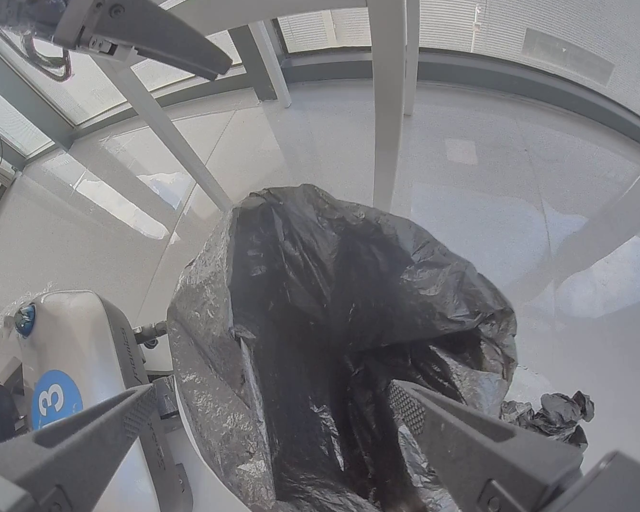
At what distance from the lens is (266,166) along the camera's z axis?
1.702 feet

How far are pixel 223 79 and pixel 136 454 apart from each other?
0.908 metres

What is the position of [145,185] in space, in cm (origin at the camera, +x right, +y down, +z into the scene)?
(-50.0, -21.4, 59.1)

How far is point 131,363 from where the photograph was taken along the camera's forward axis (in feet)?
0.673

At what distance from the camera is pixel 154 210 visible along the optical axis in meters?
0.546

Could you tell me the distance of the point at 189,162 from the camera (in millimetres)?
352

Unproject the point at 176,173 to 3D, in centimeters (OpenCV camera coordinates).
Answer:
(-38.5, -23.4, 58.4)

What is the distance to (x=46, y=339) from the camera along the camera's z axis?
0.159 metres

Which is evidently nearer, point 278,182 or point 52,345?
point 52,345

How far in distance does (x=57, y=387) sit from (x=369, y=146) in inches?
24.60

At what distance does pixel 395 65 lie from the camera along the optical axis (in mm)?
168

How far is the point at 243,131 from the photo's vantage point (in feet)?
1.898

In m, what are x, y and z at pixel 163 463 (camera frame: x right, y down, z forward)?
(-0.145, 0.208, 0.163)

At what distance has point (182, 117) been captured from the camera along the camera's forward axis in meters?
0.673

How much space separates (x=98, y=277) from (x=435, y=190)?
2.682 ft

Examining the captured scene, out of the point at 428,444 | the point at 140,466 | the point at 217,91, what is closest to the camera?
the point at 428,444

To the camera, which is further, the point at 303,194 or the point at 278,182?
the point at 278,182

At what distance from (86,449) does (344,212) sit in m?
0.180

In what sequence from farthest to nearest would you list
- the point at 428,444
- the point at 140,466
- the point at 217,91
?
the point at 217,91 > the point at 140,466 > the point at 428,444

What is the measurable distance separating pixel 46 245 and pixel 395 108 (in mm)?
1189

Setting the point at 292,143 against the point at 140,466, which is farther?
the point at 292,143

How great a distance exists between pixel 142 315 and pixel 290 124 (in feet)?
1.860

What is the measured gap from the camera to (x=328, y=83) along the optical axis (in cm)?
60.6
